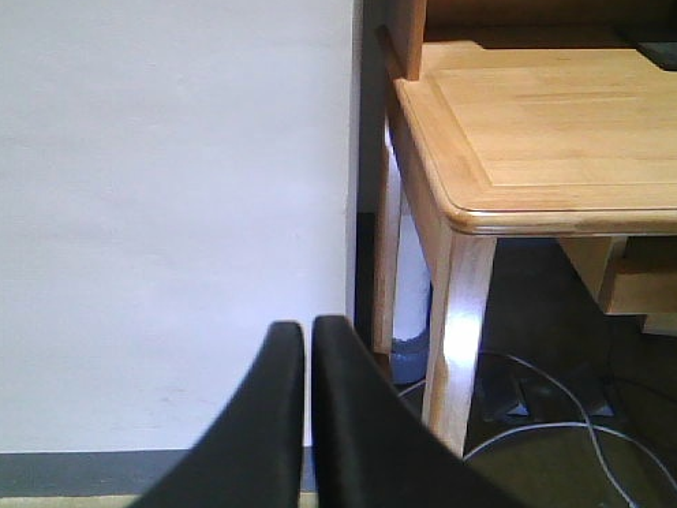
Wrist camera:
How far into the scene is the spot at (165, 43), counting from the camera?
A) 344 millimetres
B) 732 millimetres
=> B)
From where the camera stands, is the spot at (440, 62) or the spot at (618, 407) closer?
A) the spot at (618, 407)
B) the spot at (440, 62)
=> B)
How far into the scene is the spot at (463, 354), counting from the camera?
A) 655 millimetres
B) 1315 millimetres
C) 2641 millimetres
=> A)
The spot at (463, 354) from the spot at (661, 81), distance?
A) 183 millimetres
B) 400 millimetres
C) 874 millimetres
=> B)
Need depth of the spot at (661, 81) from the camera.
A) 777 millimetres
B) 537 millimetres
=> A)
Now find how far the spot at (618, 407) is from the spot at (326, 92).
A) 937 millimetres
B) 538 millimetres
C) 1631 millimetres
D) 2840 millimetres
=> A)
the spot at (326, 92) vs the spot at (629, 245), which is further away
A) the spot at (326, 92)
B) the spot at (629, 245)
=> A)
